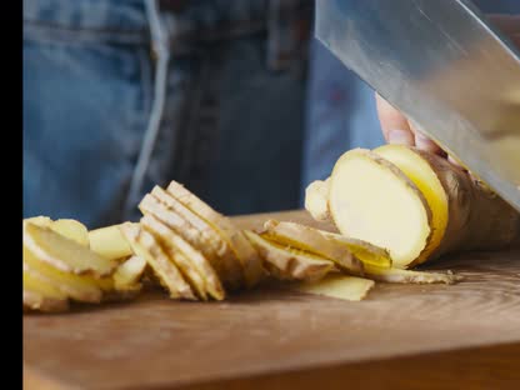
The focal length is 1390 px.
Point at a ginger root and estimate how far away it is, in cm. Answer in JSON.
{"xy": [413, 205], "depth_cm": 48.8}
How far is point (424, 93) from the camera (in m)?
0.469
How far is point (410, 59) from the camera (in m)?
0.468
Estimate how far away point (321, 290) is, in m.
0.450
